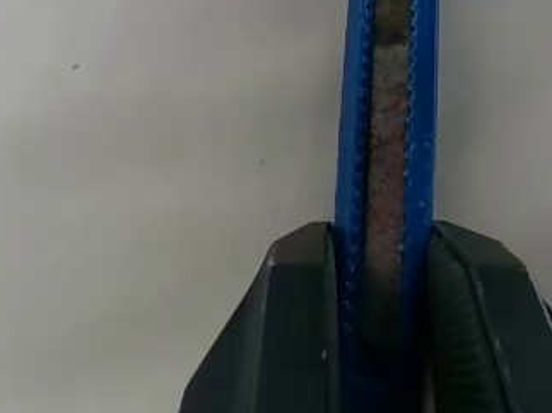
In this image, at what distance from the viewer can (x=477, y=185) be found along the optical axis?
4.02 inches

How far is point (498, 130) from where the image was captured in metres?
0.103

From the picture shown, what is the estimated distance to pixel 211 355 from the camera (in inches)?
2.80

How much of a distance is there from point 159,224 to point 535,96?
68 mm

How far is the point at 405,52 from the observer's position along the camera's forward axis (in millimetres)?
97

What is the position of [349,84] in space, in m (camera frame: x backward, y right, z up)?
(-0.099, 0.011, 0.018)

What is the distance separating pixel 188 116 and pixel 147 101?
1.0 cm

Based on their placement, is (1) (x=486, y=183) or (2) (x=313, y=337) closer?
(2) (x=313, y=337)

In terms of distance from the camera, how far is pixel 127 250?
0.410ft

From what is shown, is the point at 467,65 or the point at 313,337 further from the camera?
the point at 467,65

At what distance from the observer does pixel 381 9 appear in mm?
100

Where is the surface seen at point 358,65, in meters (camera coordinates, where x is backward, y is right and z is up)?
(-0.099, 0.012, 0.021)

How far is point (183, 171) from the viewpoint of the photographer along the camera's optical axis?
0.412ft

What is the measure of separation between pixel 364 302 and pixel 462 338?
0.065ft

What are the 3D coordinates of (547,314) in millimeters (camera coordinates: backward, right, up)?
(-68, 28, -11)

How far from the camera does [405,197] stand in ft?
0.299

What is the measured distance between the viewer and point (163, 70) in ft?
0.432

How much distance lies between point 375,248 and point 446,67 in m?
0.037

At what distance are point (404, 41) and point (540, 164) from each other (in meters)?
0.028

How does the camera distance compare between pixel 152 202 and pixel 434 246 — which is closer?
pixel 434 246
